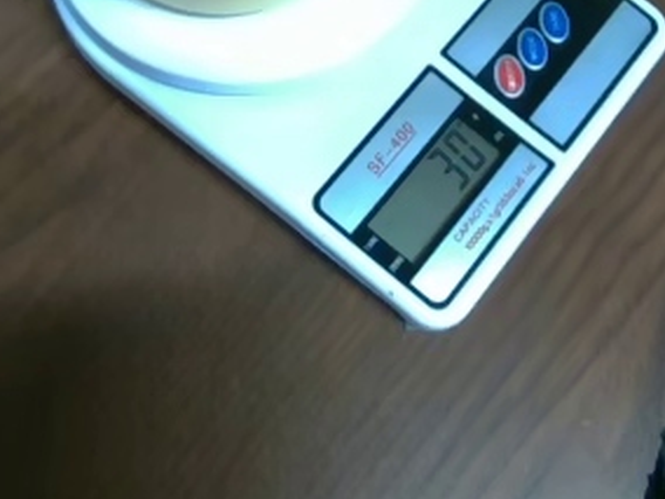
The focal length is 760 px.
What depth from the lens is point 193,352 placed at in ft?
0.82

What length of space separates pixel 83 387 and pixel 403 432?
10.4 centimetres

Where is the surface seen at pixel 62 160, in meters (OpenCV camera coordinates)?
(-0.098, -0.032, 0.270)

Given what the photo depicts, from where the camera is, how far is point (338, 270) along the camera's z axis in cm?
26.1

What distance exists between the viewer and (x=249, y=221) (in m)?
0.27

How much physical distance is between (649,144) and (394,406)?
0.14m

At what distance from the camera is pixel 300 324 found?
0.26 meters

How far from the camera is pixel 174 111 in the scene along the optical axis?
25.5 centimetres

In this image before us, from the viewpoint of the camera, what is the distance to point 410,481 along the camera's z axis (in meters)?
0.24

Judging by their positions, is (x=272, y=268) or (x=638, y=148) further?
(x=638, y=148)

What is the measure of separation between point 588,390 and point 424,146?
9.6 centimetres

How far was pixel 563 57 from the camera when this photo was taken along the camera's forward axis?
0.892ft

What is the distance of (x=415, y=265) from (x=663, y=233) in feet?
0.31

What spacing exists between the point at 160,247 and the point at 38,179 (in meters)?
0.05

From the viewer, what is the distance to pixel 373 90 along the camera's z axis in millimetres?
259

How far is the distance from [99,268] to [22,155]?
0.174 feet

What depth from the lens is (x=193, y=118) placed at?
25.4 cm

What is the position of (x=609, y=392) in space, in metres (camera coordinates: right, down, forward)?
(0.090, 0.046, 0.253)

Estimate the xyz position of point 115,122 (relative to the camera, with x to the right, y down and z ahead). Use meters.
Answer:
(-0.080, -0.047, 0.275)

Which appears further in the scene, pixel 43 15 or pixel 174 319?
pixel 43 15
